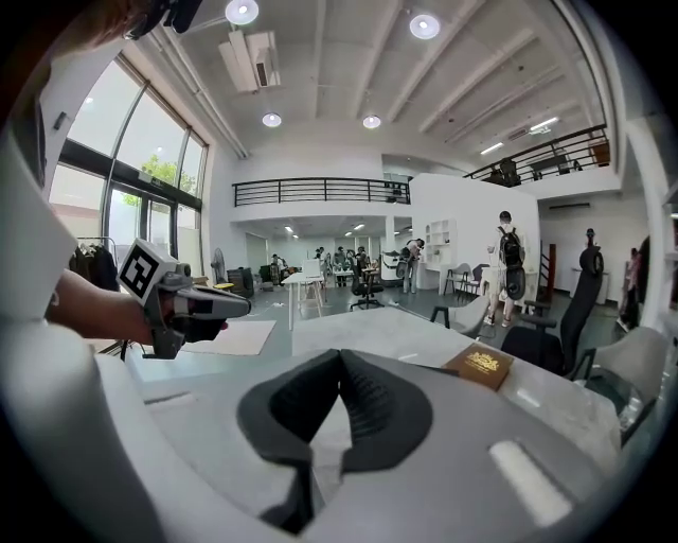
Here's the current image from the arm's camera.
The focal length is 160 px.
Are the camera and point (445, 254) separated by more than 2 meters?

Yes.

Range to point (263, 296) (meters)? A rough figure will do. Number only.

4.4

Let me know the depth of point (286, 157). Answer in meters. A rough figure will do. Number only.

4.7

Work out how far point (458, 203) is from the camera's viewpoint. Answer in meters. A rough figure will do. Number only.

3.3

